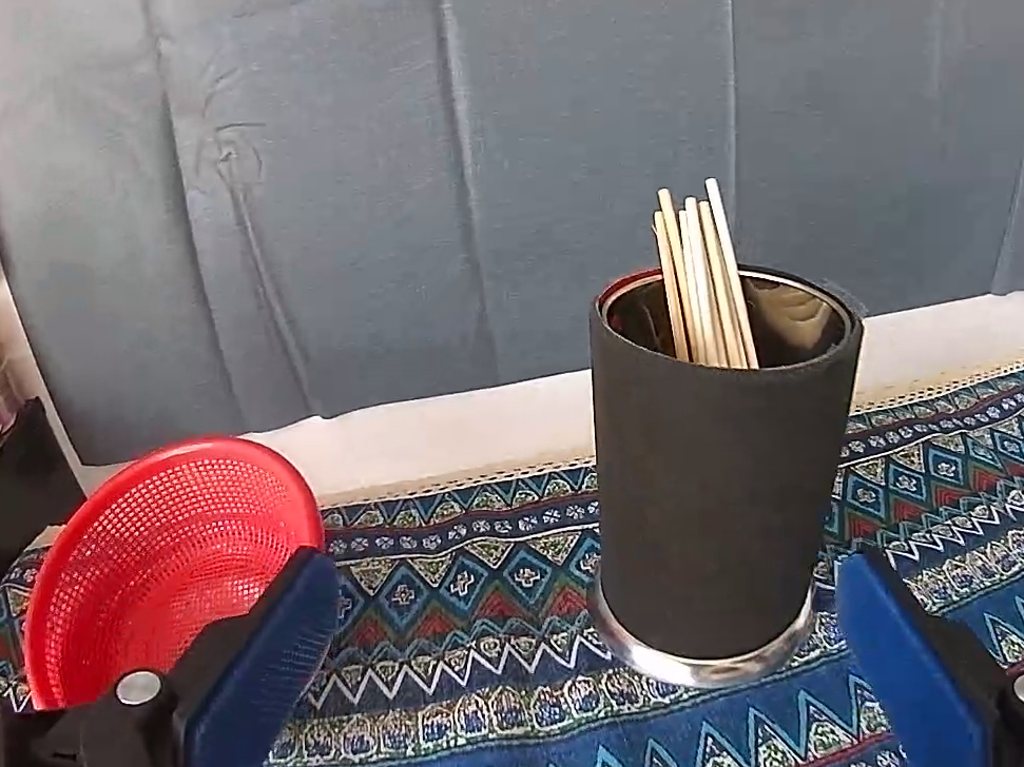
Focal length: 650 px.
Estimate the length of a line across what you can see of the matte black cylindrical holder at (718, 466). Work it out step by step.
Actual size ≈ 9.7 cm
Edge pixels: (597, 478), (834, 477)
Size in the image = √((834 - 597)² + (478 - 477)²) = 237 px
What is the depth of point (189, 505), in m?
0.310
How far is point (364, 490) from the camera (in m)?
0.417
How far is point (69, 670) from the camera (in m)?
0.221
